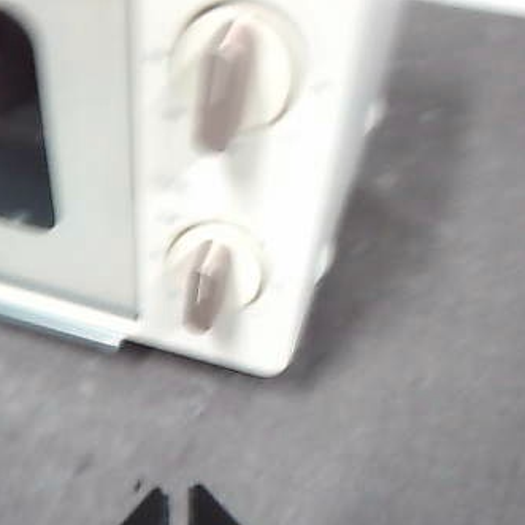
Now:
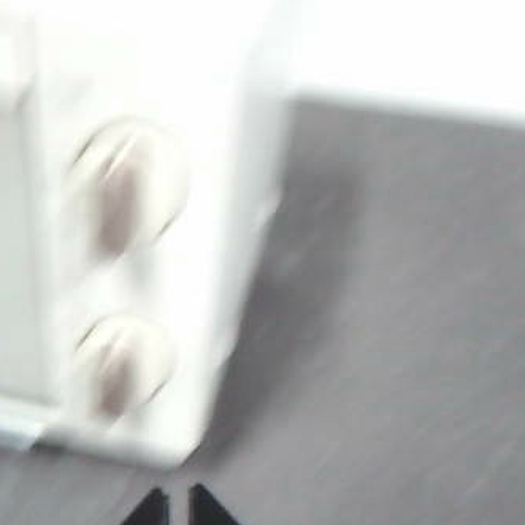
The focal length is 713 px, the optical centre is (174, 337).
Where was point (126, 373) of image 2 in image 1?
[217, 283]
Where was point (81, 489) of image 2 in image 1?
[159, 399]
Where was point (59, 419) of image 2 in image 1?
[143, 329]
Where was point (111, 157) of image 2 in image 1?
[219, 38]
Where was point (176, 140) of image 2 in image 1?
[298, 17]
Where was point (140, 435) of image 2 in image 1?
[229, 346]
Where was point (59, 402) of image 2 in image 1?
[144, 310]
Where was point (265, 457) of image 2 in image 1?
[351, 382]
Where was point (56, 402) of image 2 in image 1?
[141, 310]
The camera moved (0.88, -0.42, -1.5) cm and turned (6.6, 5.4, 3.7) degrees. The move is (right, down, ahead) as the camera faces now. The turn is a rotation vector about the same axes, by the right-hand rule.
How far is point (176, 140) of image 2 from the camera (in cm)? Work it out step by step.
Same point in image 1: (298, 17)
Lens distortion: small
Without the rotation = (298, 17) rotated by (-6.6, -5.4, -3.7) degrees = (209, 109)
Shift in x = 209 - 176 = 33 px
Pixels from centre = 209 - 174 = 35 px
Depth = (focal length * move right - pixels from centre * move ahead) / shift = (713 * 0.88 - 35 * (-1.5)) / 33 = (627.44 - (-52.5)) / 33 = 679.94 / 33 = 20.6 cm
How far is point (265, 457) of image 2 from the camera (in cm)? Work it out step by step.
Same point in image 1: (351, 382)
Lens distortion: small
Without the rotation = (351, 382) rotated by (-6.6, -5.4, -3.7) degrees = (288, 454)
Shift in x = 288 - 265 = 23 px
Pixels from centre = 288 - 174 = 114 px
Depth = (focal length * move right - pixels from centre * move ahead) / shift = (713 * 0.88 - 114 * (-1.5)) / 23 = (627.44 - (-171)) / 23 = 798.44 / 23 = 34.7 cm
